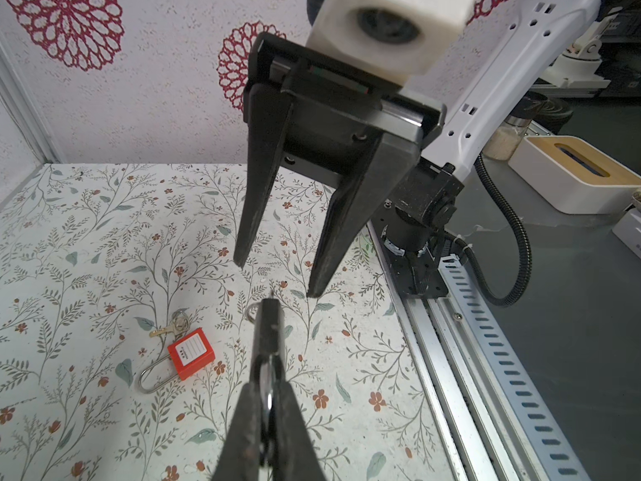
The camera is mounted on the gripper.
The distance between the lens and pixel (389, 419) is 33.0 cm.
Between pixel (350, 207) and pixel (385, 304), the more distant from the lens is pixel (385, 304).
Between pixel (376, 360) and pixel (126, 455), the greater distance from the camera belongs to pixel (376, 360).
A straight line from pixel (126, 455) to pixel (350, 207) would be 32.6 cm long.
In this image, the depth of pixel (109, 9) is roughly 45.8 cm.
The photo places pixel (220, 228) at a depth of 48.4 cm.
